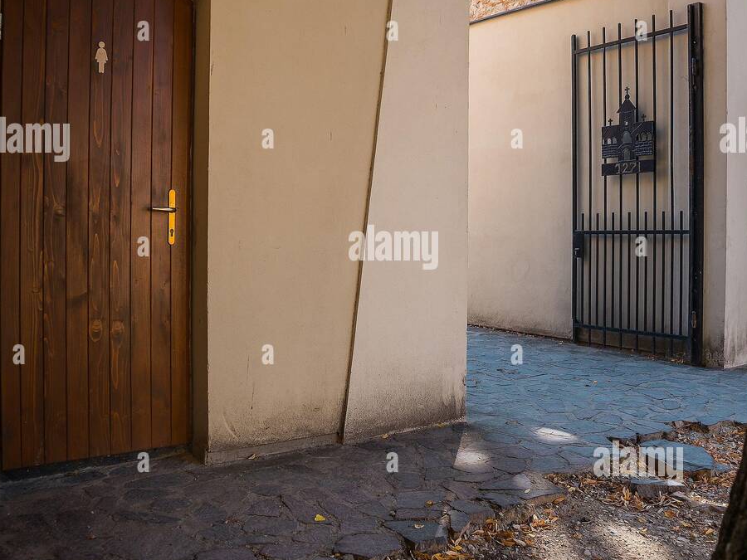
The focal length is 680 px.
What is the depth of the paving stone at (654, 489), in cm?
352.0
